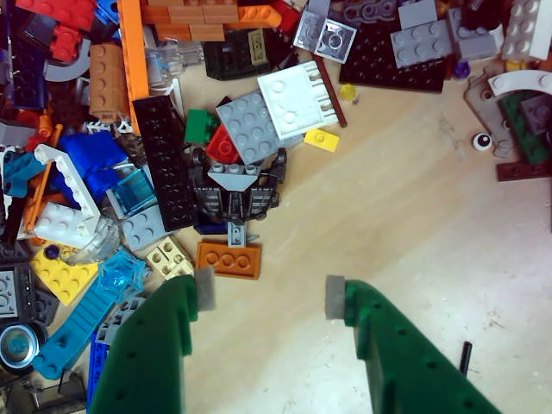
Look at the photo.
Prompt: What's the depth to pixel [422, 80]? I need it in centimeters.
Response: 18.7

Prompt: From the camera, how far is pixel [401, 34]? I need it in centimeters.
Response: 18.2

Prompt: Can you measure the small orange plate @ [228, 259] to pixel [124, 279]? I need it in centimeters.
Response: 7.0

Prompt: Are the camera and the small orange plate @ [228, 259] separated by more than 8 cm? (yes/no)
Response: Yes.

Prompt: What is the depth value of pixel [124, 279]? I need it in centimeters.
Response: 19.9

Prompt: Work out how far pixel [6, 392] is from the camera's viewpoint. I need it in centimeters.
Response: 20.2

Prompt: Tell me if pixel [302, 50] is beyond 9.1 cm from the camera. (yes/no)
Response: Yes.

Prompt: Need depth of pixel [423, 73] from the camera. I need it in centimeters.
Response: 18.6

